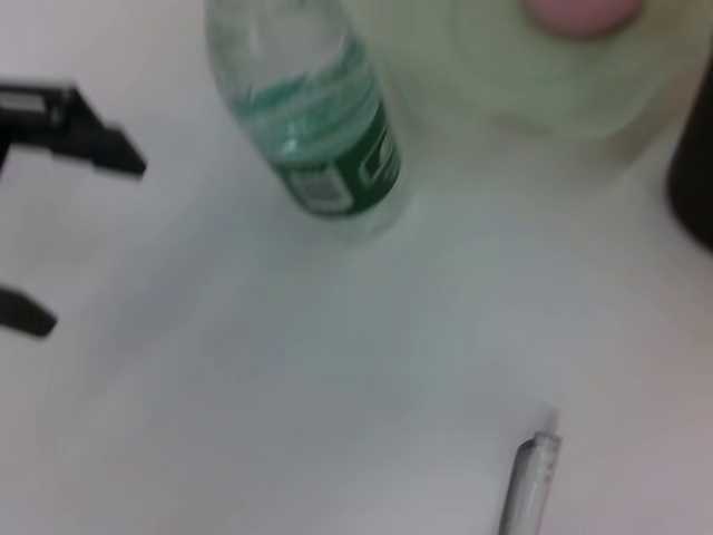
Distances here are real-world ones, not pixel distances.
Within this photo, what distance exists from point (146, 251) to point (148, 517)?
0.438 ft

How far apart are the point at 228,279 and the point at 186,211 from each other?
5.0cm

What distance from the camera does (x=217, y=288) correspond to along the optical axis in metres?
0.341

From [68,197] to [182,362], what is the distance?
0.127 meters

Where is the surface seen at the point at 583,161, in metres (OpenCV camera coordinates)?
(0.105, -0.052, 0.327)

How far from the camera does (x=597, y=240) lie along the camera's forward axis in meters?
0.311

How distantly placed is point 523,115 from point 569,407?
0.483 feet

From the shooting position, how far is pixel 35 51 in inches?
17.01

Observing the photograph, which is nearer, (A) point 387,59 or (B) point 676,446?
(B) point 676,446

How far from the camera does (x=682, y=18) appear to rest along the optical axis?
0.338 meters

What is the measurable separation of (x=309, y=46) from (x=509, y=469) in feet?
0.605

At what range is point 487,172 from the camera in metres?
0.335

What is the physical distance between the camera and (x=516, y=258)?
315mm

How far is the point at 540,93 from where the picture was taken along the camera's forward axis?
344 mm

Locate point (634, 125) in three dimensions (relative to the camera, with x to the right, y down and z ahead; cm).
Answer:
(13.0, -6.9, 32.8)

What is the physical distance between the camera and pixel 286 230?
13.63 inches

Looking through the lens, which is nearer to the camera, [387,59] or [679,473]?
[679,473]

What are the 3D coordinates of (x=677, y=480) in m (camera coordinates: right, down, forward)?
(0.124, 0.083, 0.268)

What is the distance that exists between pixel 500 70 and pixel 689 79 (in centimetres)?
9.0

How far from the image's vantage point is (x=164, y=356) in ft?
1.091
